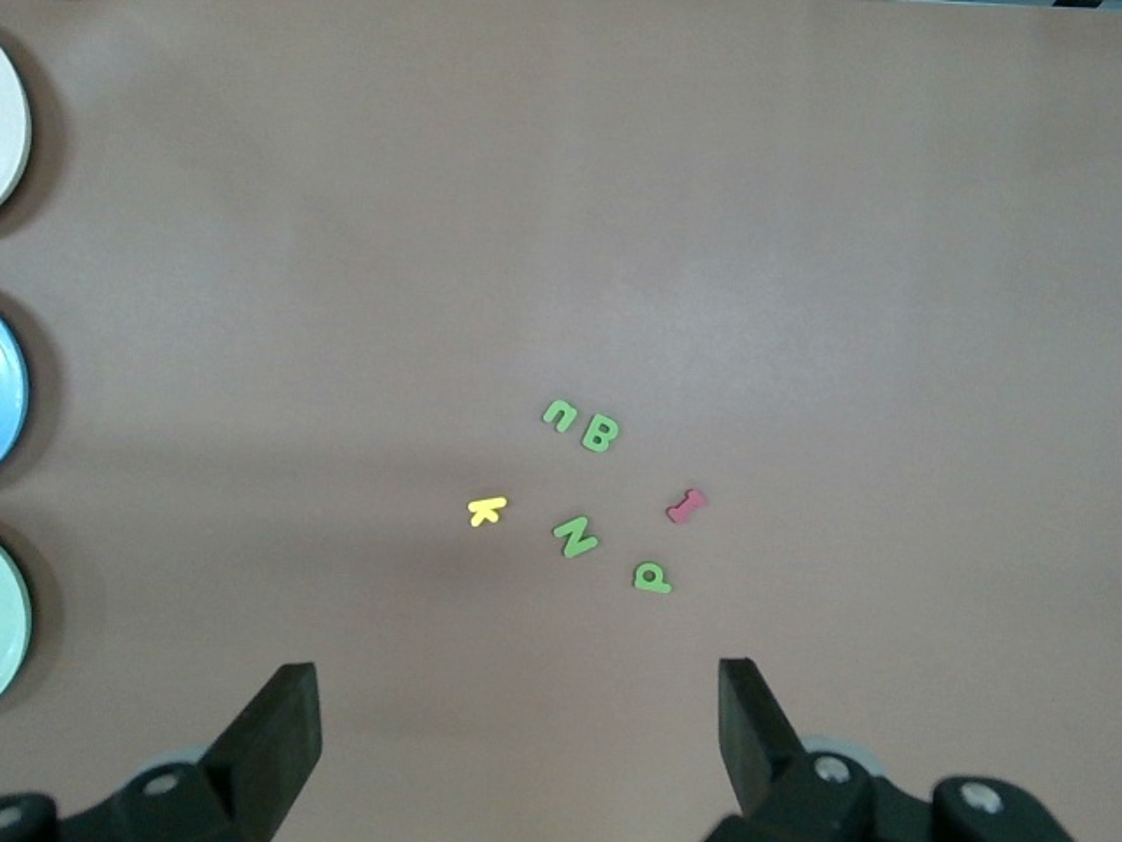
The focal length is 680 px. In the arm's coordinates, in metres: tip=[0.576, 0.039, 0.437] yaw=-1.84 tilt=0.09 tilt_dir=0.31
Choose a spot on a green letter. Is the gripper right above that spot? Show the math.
Green letter: pixel (579, 544)
Going straight down, the gripper lands at: (572, 470)
Offset right in the image ≈ 0.005 m
Offset up in the image ≈ -0.067 m
Image right, in the arm's axes = (cos(yaw), sin(yaw)) = (cos(-1.84), sin(-1.84)) = (-0.266, -0.964)
Image up, in the arm's axes = (-sin(yaw), cos(yaw)) = (0.964, -0.266)
Move = offset right × image right + offset up × image up = 0.005 × (-0.266, -0.964) + (-0.067) × (0.964, -0.266) = (-0.066, 0.013) m
New position = tip + move = (0.576, 0.039) + (-0.066, 0.013) = (0.510, 0.052) m
Length of the move = √((-0.066)² + 0.013²) = 0.067 m
Lined up (within 0.02 m)? 0.067 ≥ 0.02, so no
